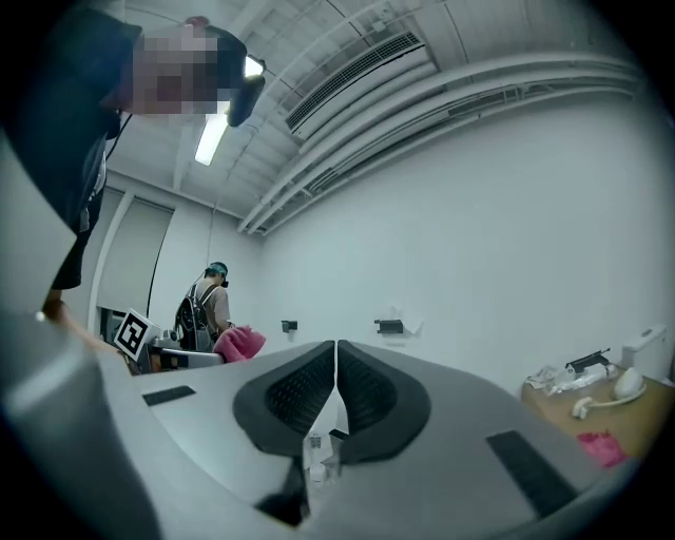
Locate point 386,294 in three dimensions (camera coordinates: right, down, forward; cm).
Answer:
(34.1, 20.7, 109.3)

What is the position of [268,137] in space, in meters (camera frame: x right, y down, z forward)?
(-0.762, -1.398, 1.391)

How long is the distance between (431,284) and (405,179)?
86.2 cm

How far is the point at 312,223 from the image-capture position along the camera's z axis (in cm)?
186.0

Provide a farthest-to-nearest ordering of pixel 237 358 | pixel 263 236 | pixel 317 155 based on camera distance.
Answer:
pixel 263 236 → pixel 317 155 → pixel 237 358

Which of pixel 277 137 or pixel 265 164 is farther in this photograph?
pixel 265 164

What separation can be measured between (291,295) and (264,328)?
828mm

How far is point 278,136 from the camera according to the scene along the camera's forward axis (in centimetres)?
140.3

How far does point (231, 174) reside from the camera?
1777mm

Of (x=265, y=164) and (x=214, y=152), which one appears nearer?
(x=214, y=152)

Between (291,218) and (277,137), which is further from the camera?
(291,218)

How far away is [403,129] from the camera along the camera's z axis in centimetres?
108.3

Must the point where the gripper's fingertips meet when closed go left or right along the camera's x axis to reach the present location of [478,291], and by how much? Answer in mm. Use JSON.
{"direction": "right", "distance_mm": 790}

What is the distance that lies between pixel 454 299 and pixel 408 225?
587mm

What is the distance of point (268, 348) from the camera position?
1.95 m

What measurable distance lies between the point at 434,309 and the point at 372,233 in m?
0.73

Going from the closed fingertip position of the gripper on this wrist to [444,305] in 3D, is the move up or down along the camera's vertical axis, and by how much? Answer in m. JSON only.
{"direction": "down", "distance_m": 0.183}

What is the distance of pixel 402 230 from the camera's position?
1111 mm

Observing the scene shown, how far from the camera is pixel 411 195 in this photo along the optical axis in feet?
3.64

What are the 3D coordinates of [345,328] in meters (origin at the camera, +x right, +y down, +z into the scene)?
(0.059, 0.515, 1.254)

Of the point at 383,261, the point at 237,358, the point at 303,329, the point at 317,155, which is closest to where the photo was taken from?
the point at 237,358

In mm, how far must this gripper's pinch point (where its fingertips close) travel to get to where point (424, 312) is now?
990

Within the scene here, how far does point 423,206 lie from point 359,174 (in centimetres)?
75.7

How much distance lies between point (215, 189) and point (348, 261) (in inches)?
92.04

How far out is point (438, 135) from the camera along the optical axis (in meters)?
0.97

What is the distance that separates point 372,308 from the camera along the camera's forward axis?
3.737 feet

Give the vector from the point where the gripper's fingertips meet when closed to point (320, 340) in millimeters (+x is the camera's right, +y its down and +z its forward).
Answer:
(-161, 642, 1297)
